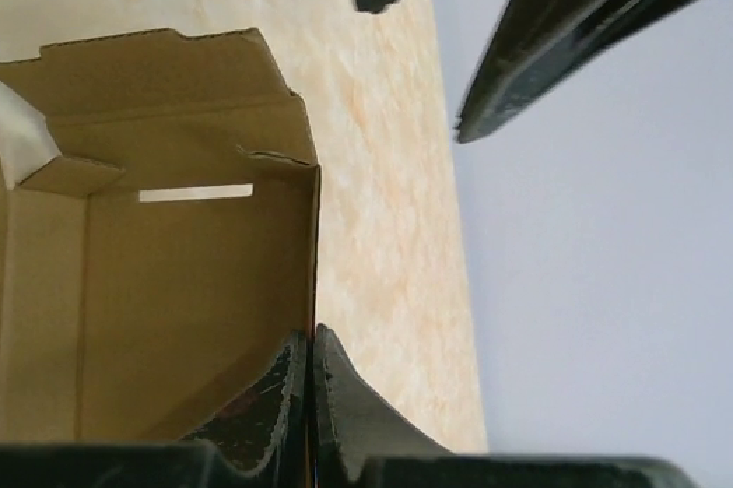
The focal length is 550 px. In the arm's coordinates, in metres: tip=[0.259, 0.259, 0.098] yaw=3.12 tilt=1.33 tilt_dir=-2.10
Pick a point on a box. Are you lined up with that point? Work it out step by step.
Box: at (97, 302)
Where the gripper would land if lowered straight down: (160, 340)
Offset right in the picture ≈ -0.005 m
Offset up in the picture ≈ 0.013 m
Picture right, in the arm's axes = (cos(yaw), sin(yaw)) = (cos(3.12), sin(3.12)) = (-1.000, 0.022)
Picture up, in the arm's axes = (-sin(yaw), cos(yaw)) = (-0.022, -1.000)
Move = offset right × picture right + offset up × picture up = -0.005 × (-1.000, 0.022) + 0.013 × (-0.022, -1.000) = (0.005, -0.013) m
Target = tip + move = (0.259, 0.259) + (0.005, -0.013) = (0.264, 0.246) m
Length of the move = √(0.005² + (-0.013)²) = 0.014 m
Lined up (within 0.02 m)? 0.014 < 0.02, so yes
